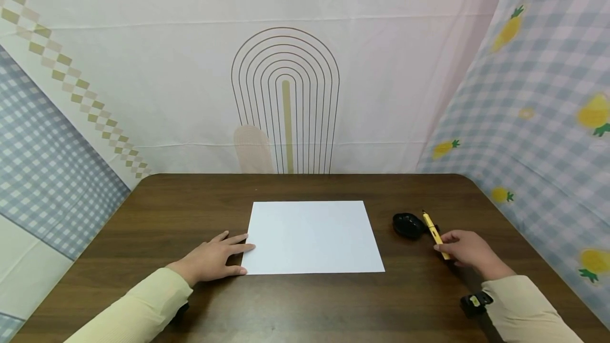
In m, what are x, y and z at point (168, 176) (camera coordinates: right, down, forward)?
(-0.421, 0.017, 0.711)

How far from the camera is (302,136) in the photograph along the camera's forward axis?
2.044 ft

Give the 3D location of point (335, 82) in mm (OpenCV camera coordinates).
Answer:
(73, -224, 517)

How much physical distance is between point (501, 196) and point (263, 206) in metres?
0.661

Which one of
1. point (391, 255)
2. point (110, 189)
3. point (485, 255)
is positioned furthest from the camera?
point (110, 189)

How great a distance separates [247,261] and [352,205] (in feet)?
0.994

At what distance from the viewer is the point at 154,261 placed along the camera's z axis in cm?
48.4

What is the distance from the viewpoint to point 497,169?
2.122 ft

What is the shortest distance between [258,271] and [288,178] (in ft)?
1.025

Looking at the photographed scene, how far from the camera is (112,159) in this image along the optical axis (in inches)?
23.46

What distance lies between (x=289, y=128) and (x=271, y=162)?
13.8 centimetres

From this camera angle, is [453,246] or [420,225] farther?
[420,225]

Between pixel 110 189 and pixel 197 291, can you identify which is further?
pixel 110 189

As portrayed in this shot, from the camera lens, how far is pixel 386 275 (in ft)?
1.506

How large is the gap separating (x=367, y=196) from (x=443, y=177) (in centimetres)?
27.1

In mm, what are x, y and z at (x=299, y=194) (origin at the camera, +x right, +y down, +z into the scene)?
(-10, 73, 646)

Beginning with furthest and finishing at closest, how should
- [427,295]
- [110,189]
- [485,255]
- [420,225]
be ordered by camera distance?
[110,189] → [420,225] → [427,295] → [485,255]

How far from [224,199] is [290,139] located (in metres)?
0.259

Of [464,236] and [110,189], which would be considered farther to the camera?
[110,189]

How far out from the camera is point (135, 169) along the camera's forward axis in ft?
2.152

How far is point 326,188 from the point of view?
2.193 feet

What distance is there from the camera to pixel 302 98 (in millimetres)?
542

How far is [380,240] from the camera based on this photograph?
526 mm
